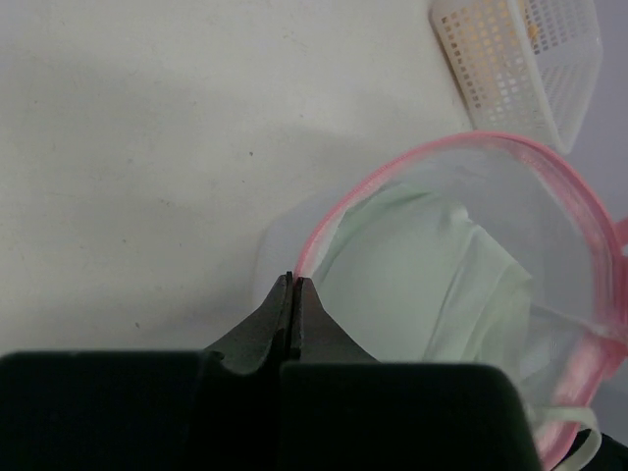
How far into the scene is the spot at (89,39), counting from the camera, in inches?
~8.7 inches
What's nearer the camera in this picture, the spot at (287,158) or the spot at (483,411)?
the spot at (483,411)
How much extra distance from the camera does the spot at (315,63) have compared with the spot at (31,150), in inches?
~5.5 inches
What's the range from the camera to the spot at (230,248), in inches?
~10.7 inches
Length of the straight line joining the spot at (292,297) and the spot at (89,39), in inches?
~8.1 inches
